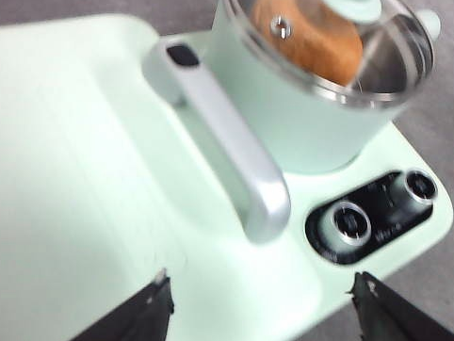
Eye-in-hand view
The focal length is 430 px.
What distance lies between the orange-brown potato located at column 306, row 35 and the tips of the gripper? A rough figure will do. Tell me briefly.
=> Something like 22 centimeters.
